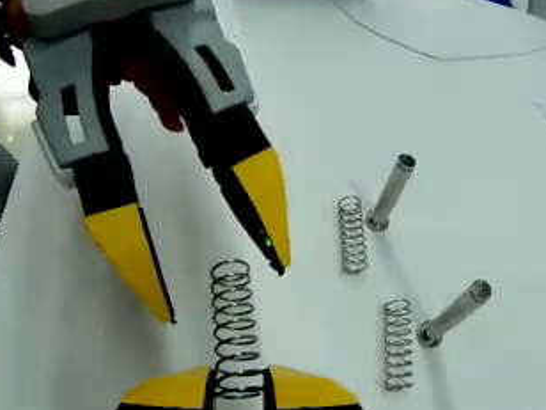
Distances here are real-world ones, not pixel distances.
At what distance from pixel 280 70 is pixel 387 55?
0.488ft

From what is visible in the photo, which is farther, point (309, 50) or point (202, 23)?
point (309, 50)

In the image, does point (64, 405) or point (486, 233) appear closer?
point (64, 405)

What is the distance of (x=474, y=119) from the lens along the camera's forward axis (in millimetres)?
349

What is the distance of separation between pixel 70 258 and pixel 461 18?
2.397 feet

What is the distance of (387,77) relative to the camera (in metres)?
0.38

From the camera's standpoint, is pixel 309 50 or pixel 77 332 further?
pixel 309 50

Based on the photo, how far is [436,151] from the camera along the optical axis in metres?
0.30

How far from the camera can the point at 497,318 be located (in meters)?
0.21

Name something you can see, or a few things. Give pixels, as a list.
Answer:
- thin coiled steel spring [231, 318]

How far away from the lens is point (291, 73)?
1.175 ft

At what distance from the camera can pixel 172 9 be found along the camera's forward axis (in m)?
0.15

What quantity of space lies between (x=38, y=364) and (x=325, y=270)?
6.80 inches

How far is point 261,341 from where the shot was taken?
187 millimetres

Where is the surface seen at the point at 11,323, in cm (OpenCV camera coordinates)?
(-14.7, 7.0, 16.8)

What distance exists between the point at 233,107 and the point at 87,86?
0.06 m

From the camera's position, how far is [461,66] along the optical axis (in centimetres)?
43.2

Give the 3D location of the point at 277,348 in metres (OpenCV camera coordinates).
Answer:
(0.003, 0.075, 0.185)
